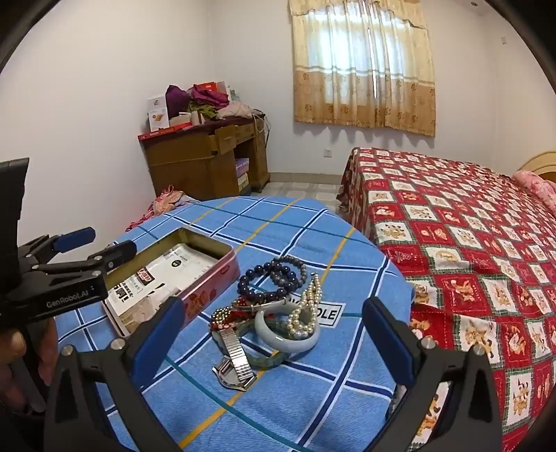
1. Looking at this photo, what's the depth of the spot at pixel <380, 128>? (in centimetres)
The camera is 175.8 cm from the spot at pixel <380, 128>.
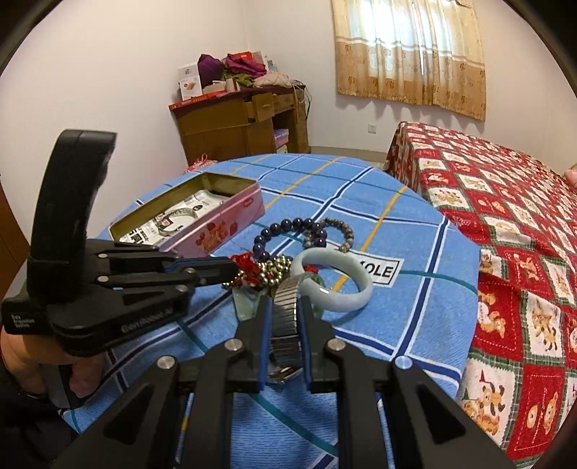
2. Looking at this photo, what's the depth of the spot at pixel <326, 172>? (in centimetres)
The camera is 37.4 cm from the spot at pixel <326, 172>.
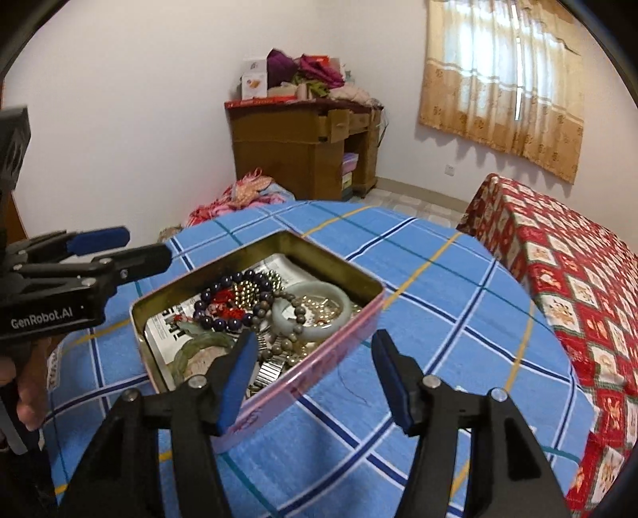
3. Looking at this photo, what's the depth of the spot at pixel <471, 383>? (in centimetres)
The camera is 16.7 cm from the spot at pixel <471, 383>.
